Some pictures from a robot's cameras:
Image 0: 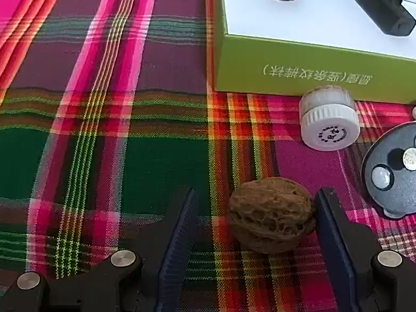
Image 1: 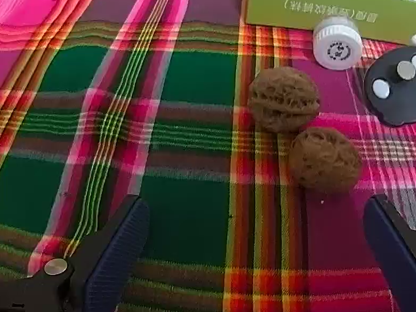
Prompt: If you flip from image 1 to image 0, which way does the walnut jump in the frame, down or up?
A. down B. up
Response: A

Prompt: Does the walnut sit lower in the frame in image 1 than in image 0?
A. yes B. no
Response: B

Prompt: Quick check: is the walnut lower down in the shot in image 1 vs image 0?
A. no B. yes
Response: A

